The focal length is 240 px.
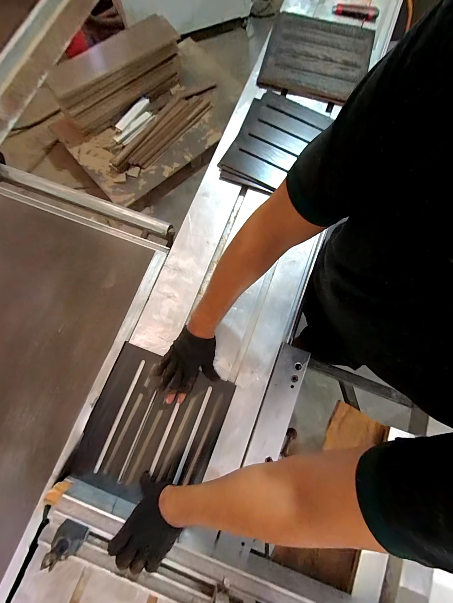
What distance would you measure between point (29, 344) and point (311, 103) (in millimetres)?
1048

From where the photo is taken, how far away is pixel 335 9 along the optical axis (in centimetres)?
84.2

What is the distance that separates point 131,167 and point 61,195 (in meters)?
0.968

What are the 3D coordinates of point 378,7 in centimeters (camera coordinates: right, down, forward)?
(51.9, -100.3, 84.4)

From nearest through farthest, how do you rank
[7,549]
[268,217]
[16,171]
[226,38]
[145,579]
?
[268,217]
[145,579]
[7,549]
[16,171]
[226,38]

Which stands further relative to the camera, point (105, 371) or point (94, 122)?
point (94, 122)

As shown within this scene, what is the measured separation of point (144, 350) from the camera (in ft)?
1.945

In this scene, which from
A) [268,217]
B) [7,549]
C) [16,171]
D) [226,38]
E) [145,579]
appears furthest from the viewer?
[226,38]

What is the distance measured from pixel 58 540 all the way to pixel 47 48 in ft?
4.056

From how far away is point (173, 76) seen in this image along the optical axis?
1.598 meters

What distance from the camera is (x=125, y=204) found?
4.949 feet

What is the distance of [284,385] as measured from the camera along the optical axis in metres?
0.586

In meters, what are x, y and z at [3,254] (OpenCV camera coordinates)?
(-0.584, -0.121, 0.633)

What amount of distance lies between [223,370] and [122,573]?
41.3 centimetres

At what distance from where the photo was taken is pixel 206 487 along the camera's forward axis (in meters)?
0.381

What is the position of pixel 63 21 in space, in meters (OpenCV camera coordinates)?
(-0.486, -0.833, 0.736)

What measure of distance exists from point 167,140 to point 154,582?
1.992 m

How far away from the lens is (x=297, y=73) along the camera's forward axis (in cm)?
77.2

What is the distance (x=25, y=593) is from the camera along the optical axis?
488mm

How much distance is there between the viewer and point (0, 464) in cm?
53.3

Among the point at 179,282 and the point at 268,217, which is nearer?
the point at 268,217

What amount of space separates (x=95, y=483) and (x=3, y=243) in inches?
25.32

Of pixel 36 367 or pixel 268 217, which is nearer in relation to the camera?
pixel 268 217
